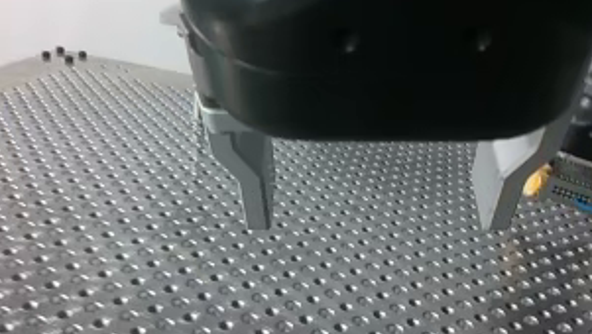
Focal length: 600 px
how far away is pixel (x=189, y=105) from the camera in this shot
25.7 in

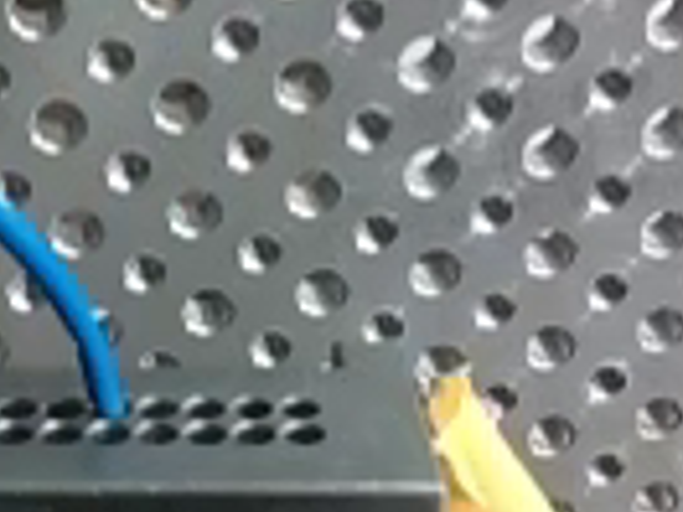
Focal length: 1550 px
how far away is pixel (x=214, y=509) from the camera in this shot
4.5 in

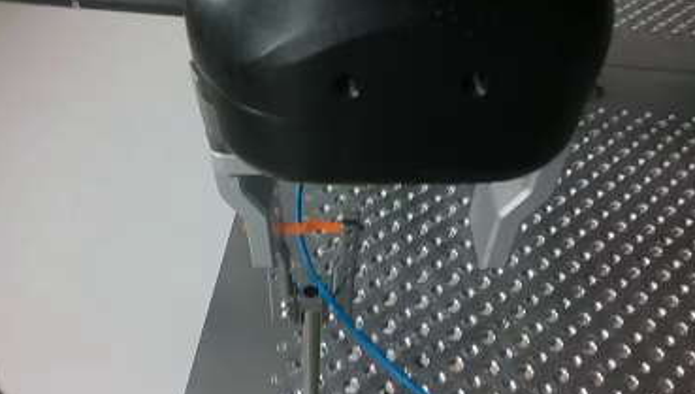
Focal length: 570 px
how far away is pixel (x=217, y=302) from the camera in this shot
13.9 in

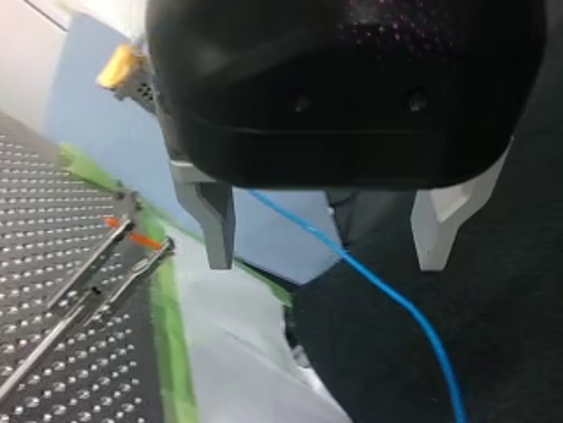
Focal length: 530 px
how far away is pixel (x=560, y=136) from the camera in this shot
28.9 in

